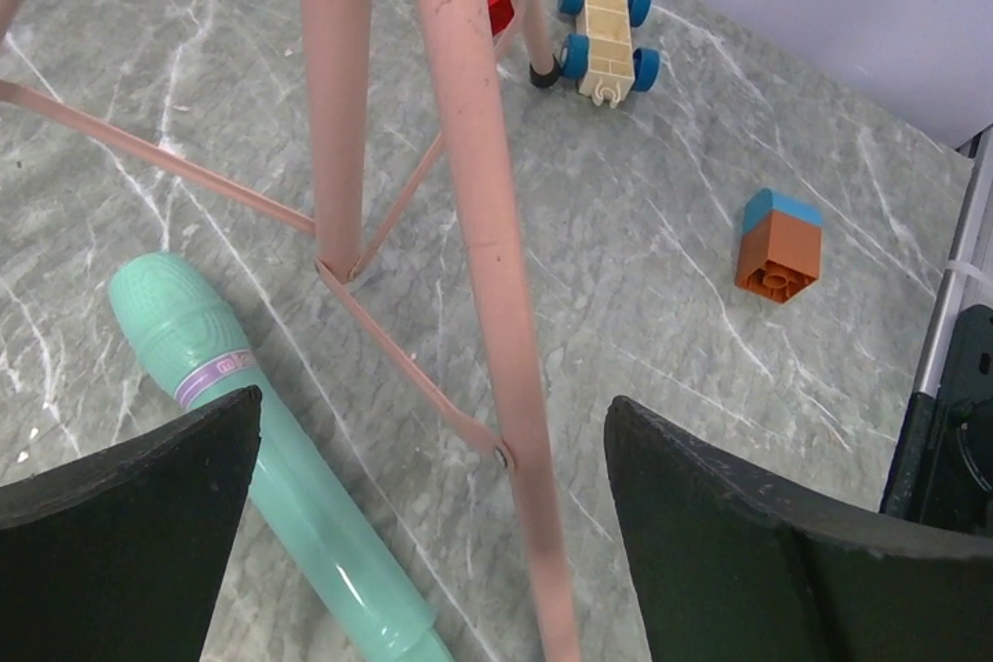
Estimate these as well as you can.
### If something moved straight from the lens to each object at the same pace, which trip, to the mint-green tube or the wheeled toy, would be quicker?
The mint-green tube.

### If fog creeps into the image from the bottom edge, which of the orange-and-blue block at (779,248) or the wheeled toy is swallowed first?
The orange-and-blue block.

### To focus on the wheeled toy instead of the mint-green tube, should a photographer set the lens farther or nearer?
Farther.

### Suppose the camera were aimed squarely at the wheeled toy. Which way, right or left, should it pan to center the mint-green tube?
Left.

### Where would the orange-and-blue block at (779,248) land, top or bottom, once the image is given a quarter-turn clockwise?
Bottom.

### If this photo were printed on clear film and viewed from the front, would the mint-green tube be on the left or right of the orange-and-blue block at (779,248)?
Left.

